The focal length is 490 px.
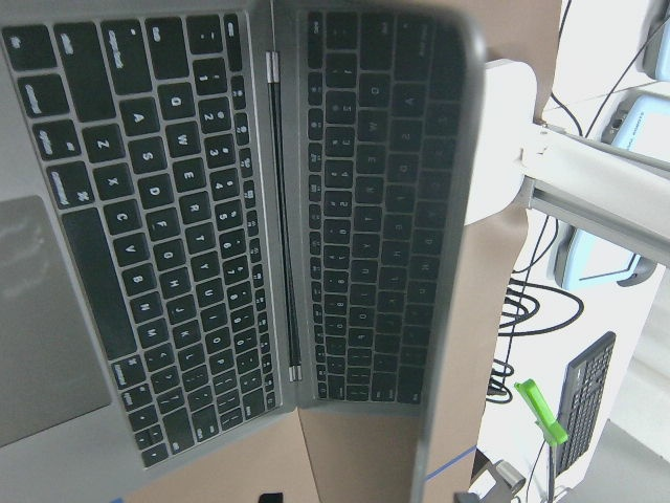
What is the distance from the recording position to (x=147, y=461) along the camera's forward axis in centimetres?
33.1

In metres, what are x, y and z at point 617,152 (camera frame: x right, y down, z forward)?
(0.207, -0.074, 0.355)

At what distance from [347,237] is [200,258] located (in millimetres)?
98

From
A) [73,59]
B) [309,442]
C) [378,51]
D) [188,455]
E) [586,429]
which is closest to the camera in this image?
[73,59]

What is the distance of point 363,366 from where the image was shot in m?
0.385

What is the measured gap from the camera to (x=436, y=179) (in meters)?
0.304

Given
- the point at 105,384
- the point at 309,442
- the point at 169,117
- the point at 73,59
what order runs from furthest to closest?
the point at 309,442 → the point at 105,384 → the point at 169,117 → the point at 73,59

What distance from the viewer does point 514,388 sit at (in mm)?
871

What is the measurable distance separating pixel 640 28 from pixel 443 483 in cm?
63.0

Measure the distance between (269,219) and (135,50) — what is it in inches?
4.65

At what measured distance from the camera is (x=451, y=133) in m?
0.289

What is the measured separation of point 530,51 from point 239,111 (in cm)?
23.9

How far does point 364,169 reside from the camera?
302 mm

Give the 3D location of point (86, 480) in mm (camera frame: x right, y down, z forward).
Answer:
(-160, 146, 310)

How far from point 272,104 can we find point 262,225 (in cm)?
7.3

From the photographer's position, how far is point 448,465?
61.1cm

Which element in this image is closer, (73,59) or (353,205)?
(73,59)

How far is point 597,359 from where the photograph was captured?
1015 millimetres

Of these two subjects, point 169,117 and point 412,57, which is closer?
point 169,117

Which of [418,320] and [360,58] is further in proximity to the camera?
[418,320]

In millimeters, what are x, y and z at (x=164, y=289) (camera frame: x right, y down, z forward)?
(-98, 21, 281)

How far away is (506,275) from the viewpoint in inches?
19.02

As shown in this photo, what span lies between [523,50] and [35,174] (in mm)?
334
